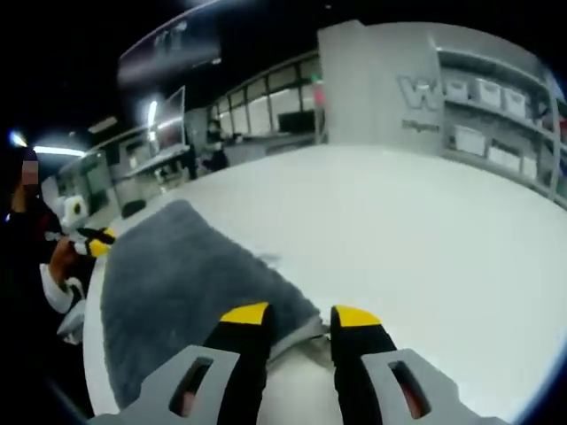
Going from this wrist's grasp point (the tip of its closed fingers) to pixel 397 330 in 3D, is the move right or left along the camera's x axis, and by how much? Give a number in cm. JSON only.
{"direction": "right", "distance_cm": 6.4}

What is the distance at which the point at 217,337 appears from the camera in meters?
0.070

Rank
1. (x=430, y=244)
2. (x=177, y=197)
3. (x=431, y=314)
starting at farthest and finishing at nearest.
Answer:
1. (x=177, y=197)
2. (x=430, y=244)
3. (x=431, y=314)

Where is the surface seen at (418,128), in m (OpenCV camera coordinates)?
(1.633, -1.210, 1.890)

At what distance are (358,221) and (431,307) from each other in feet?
0.517

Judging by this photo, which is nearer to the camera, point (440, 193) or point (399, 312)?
point (399, 312)

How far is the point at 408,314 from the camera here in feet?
0.381

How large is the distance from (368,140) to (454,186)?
95.72 inches

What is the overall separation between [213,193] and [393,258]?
1.388 ft

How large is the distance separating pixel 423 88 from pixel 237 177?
261.4cm

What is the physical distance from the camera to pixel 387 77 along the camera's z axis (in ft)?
5.849

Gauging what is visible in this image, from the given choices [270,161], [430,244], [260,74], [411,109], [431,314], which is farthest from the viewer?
[260,74]

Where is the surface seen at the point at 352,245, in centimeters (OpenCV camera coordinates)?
(6.5, 3.0, 20.8)

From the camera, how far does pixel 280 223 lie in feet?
0.890

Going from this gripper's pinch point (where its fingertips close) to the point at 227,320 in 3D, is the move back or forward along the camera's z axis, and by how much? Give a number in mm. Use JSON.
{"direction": "back", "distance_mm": 43}

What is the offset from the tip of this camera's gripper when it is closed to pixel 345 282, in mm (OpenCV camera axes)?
(35, 2, 33)

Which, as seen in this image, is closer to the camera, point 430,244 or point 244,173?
point 430,244

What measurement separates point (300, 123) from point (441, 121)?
2.325 meters

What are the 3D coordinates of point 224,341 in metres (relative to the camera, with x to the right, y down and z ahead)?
(-0.032, 0.056, 0.068)

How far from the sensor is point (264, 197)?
369 millimetres

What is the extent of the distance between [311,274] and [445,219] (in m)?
0.235

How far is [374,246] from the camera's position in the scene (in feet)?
0.659

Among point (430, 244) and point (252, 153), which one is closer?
point (430, 244)

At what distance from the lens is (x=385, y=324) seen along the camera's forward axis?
11.4cm

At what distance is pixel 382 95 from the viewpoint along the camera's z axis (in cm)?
197.2

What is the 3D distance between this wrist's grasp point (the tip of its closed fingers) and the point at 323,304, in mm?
23

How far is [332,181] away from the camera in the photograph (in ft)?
1.379
